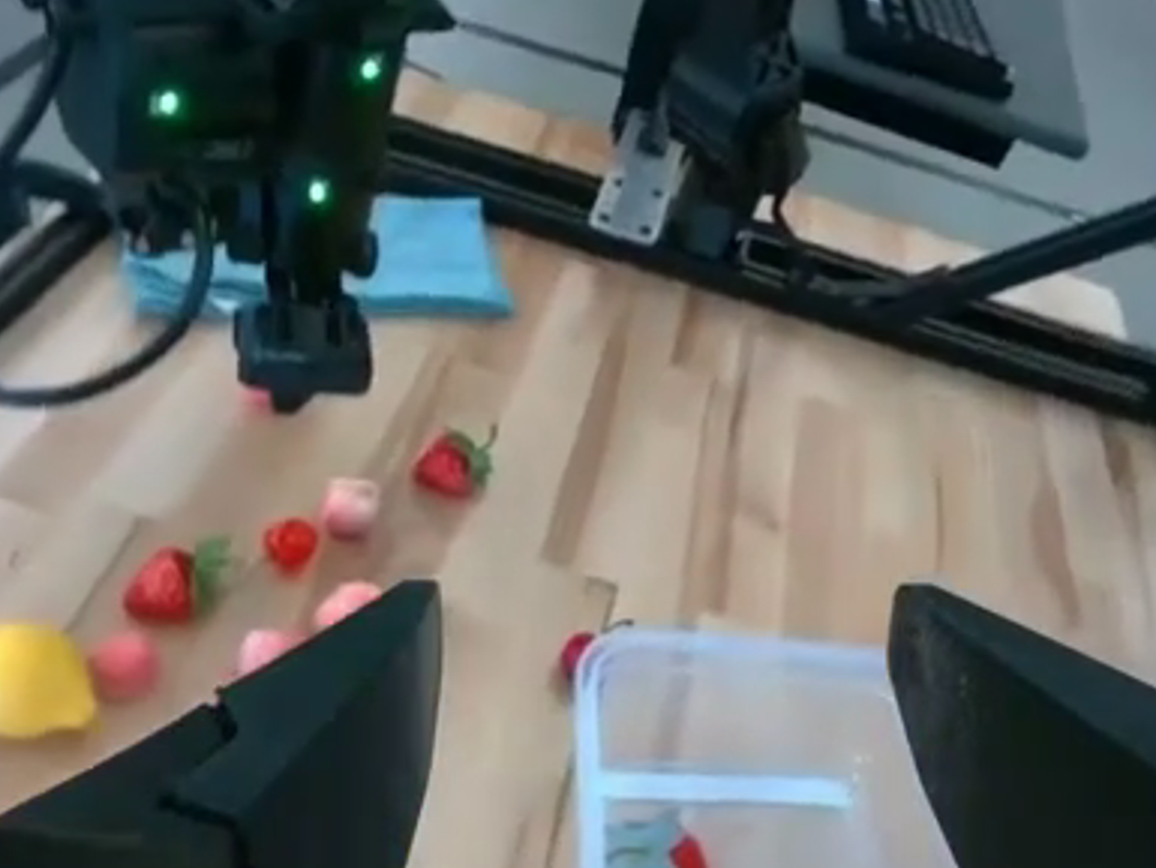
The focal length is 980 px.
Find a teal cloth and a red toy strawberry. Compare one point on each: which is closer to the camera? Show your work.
Teal cloth: at (436, 277), depth ~ 62.6 cm
Red toy strawberry: at (457, 461), depth ~ 50.6 cm
Compare the depths: 50.6 < 62.6
Closer to the camera: red toy strawberry
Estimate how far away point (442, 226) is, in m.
0.665
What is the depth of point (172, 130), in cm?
35.1
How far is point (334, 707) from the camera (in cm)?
7.4
